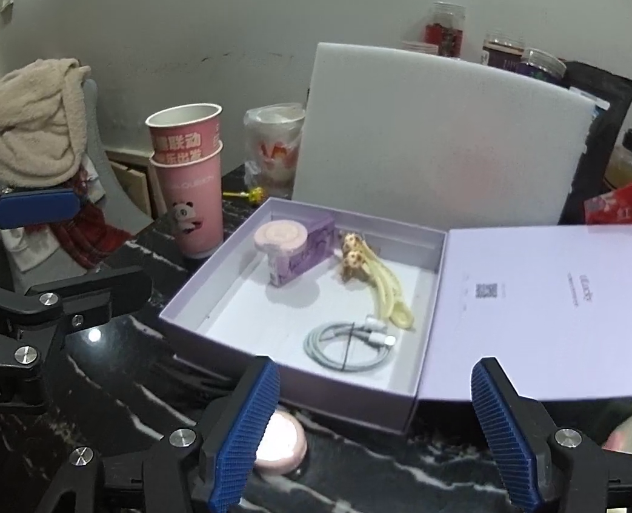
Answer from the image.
What depth would a depth sensor at the camera report for the spot at pixel x=198, y=315? Give it in centimeters. Tell me briefly.
Somewhere near 35.5cm.

How far are the spot at pixel x=362, y=144 and the spot at pixel x=198, y=315 from each other? Give it in centimeters. Answer in a sentence.
My estimate is 27.0cm.

Camera distance of the spot at pixel x=362, y=144? Give it in centimeters. Tell me briefly.
Somewhere near 43.6cm.

Find which of the spot at pixel x=176, y=377 and the spot at pixel x=569, y=54 lies farther from the camera. Answer in a sentence.
The spot at pixel x=569, y=54 lies farther out.

Tell me whether the spot at pixel x=209, y=426 is closer to the camera than the spot at pixel x=345, y=466. True or false?
true

Distance from the spot at pixel x=345, y=466 to the spot at pixel x=468, y=243? Give it in centimeters. Tell me briefly.
24.4cm or so.

what depth is the spot at pixel x=468, y=243 at
Give it in centimeters. Tell me briefly.
About 35.7cm.

